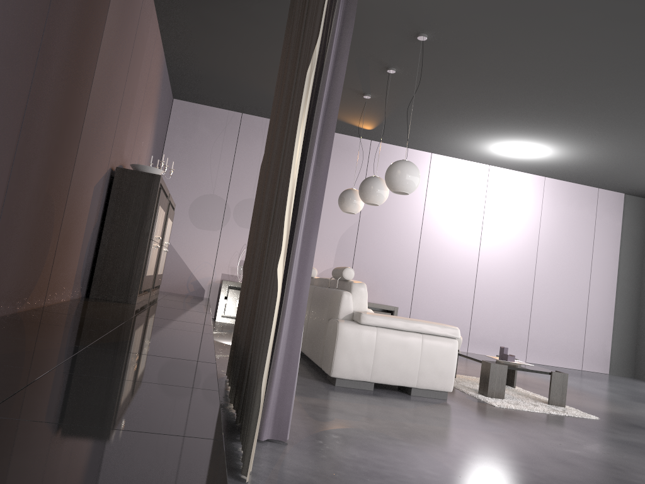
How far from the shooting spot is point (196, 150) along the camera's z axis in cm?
804

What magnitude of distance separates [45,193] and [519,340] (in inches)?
302

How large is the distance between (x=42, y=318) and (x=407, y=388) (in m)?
2.53

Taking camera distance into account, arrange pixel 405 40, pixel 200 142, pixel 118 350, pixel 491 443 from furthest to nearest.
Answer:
1. pixel 200 142
2. pixel 405 40
3. pixel 491 443
4. pixel 118 350

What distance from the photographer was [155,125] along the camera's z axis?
6.69 m

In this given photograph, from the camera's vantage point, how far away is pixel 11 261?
264cm

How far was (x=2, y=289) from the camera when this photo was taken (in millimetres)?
2589

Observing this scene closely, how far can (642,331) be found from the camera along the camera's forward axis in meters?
9.14

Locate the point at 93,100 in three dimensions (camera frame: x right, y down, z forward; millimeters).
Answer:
(-1484, -738, 3615)

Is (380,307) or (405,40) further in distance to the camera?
(380,307)

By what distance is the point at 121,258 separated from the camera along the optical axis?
452 centimetres

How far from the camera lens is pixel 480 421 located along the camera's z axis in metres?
3.48

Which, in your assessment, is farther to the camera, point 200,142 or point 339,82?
point 200,142

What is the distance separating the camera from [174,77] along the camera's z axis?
23.4 ft

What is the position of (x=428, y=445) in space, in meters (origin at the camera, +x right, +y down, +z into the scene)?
(0.51, 1.11, 2.69)

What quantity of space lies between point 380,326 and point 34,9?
112 inches

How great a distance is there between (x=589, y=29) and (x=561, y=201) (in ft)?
17.1

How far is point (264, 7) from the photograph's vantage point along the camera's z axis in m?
4.91

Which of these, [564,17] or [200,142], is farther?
[200,142]

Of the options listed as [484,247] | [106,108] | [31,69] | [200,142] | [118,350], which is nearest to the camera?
[118,350]

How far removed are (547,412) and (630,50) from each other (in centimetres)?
303

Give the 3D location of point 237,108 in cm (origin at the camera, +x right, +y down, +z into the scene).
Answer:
(-122, -152, 804)

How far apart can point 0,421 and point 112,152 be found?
12.0 ft
